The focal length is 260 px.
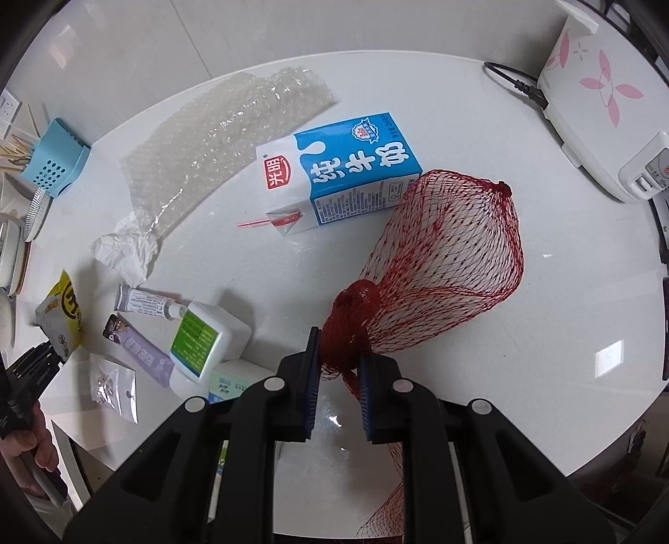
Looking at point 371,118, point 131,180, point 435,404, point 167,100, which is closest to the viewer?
point 435,404

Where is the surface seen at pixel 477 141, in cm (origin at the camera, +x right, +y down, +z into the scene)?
(13.6, -13.1, 20.8)

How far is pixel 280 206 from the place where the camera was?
0.520ft

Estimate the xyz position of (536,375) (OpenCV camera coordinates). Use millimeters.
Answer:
(162, 85, 156)

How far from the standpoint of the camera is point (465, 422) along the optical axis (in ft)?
0.201

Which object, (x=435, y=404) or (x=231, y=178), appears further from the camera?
(x=231, y=178)

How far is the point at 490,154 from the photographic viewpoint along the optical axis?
20.3 cm

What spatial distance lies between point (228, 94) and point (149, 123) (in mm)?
151

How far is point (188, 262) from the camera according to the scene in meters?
0.201

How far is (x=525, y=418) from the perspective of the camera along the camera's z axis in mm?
148

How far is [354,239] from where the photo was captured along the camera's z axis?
7.60 inches

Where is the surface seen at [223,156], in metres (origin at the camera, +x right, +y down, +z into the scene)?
(-0.112, -0.111, 0.209)

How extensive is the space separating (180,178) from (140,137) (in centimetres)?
17.1

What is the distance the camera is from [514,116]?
215 mm

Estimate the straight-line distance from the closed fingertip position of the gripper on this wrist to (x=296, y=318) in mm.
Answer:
63

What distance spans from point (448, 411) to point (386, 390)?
0.072 ft

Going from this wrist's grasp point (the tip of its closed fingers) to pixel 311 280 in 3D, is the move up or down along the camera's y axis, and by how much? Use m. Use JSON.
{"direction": "up", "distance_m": 0.031}

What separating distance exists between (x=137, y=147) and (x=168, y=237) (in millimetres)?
196

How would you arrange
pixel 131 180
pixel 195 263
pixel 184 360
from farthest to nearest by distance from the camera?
pixel 131 180 > pixel 195 263 > pixel 184 360

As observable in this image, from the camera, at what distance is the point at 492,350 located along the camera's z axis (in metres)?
0.165

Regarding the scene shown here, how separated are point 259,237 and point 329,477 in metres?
0.200

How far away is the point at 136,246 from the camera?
0.191 m

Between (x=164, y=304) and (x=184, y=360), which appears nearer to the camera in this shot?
(x=184, y=360)

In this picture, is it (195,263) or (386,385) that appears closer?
(386,385)

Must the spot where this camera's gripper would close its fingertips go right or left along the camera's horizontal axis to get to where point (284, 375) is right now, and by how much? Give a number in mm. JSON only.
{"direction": "left", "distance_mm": 21}

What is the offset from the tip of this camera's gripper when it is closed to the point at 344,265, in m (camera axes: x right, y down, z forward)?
(0.001, -0.042, 0.060)

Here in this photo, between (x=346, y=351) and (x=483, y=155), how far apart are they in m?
0.222
